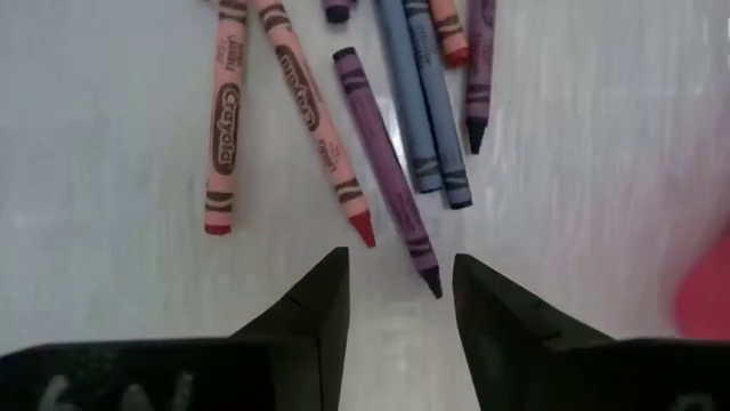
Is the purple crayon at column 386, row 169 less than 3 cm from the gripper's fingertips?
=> no
